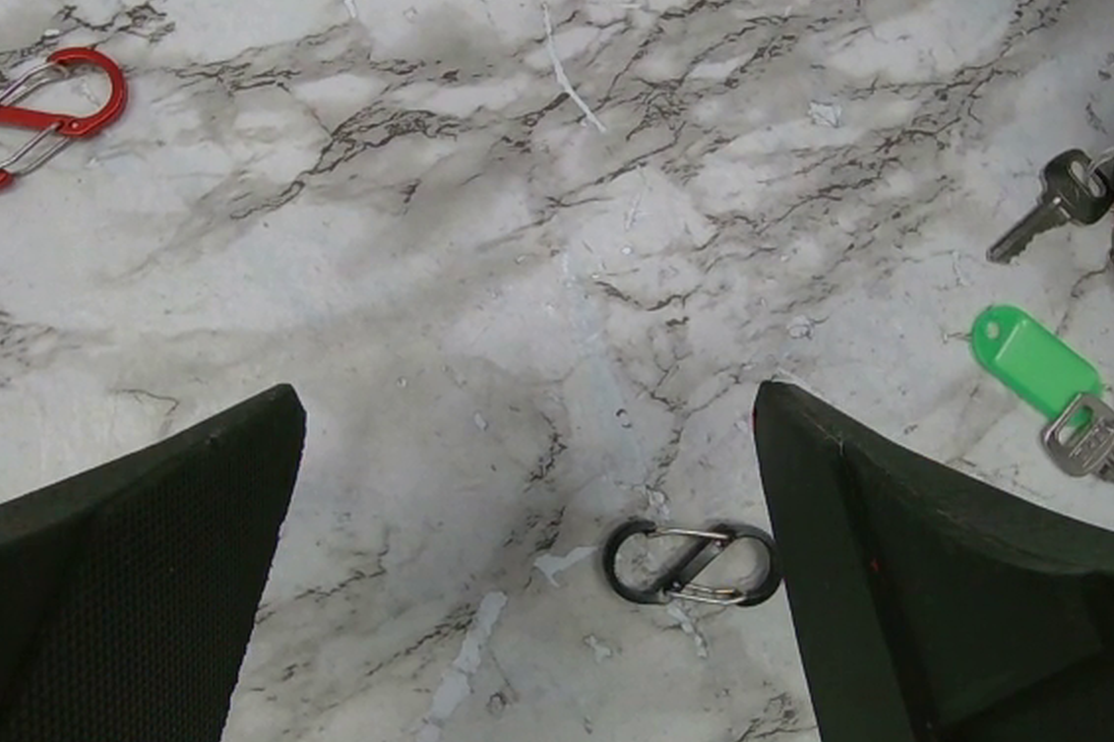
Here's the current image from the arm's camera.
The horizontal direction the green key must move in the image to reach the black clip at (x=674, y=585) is left.
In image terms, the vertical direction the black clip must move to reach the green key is up.
